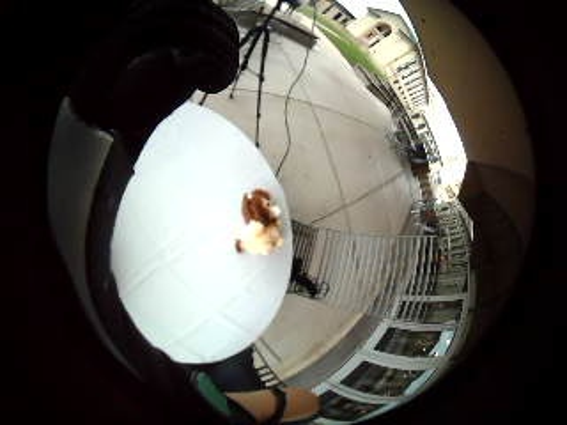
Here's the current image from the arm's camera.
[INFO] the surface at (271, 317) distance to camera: 301mm
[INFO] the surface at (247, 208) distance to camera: 271mm
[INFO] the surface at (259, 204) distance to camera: 268mm
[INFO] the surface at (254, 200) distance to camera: 271mm
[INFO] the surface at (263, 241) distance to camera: 255mm
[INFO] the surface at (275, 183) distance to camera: 357mm
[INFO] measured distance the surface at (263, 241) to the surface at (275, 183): 166mm
